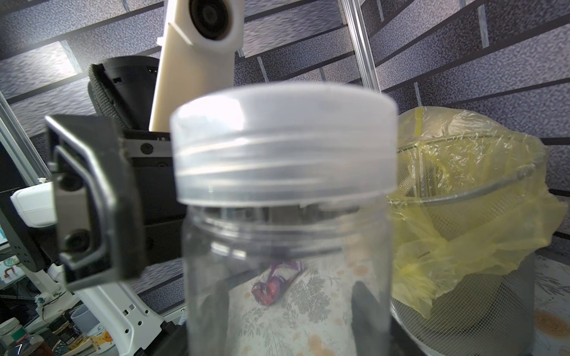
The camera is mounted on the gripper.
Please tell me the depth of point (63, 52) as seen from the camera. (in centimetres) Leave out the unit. 50.9
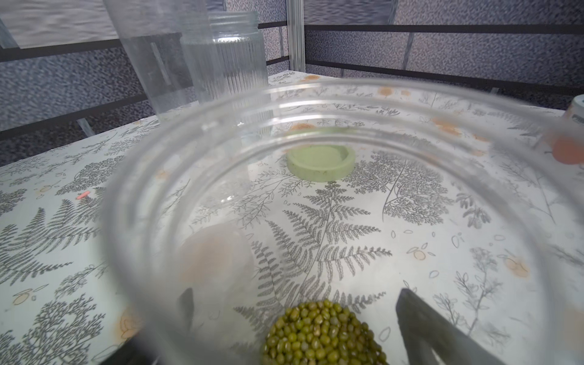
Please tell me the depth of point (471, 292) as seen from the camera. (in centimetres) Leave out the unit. 12.9
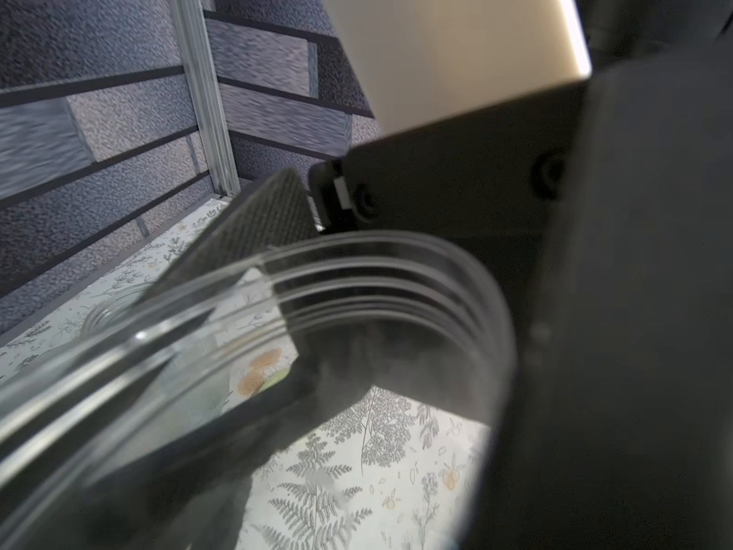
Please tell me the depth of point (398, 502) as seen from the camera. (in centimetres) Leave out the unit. 29.1
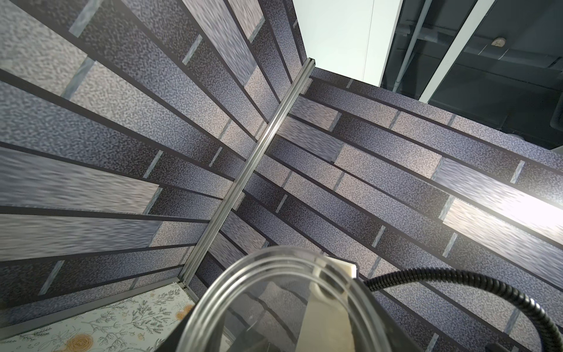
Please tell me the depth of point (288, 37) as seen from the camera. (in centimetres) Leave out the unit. 67.0
